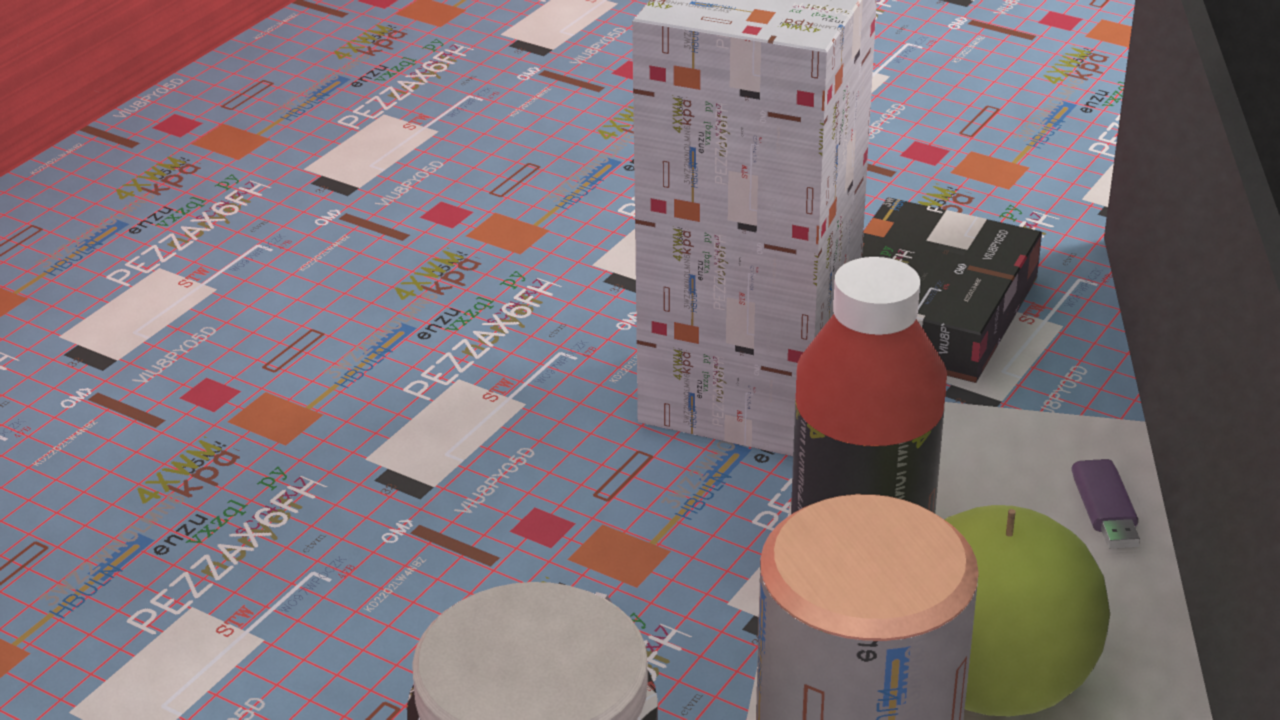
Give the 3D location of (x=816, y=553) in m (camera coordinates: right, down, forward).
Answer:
(0.054, 0.059, 0.663)

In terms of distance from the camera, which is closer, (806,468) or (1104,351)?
(806,468)

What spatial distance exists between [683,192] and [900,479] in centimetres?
14.5

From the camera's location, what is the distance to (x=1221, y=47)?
967 millimetres

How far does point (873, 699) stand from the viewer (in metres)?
0.652

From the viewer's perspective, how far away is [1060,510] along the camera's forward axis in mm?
871

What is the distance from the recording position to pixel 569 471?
2.941ft

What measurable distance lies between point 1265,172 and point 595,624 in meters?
0.482

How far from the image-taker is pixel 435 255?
3.387ft

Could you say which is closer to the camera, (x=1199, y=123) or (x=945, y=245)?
(x=1199, y=123)

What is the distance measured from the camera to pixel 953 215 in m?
1.006

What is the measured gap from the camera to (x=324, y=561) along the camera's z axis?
0.852 m

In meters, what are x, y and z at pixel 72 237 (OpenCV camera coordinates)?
(-0.272, -0.059, 1.049)

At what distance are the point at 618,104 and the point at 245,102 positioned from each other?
19.8 cm

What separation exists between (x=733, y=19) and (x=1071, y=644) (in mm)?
259

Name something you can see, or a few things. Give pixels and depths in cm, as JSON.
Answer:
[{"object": "bottle", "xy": [869, 394], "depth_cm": 77.1}]

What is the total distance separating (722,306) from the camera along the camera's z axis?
2.856 feet

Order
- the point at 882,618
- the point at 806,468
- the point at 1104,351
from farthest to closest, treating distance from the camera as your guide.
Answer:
the point at 1104,351
the point at 806,468
the point at 882,618
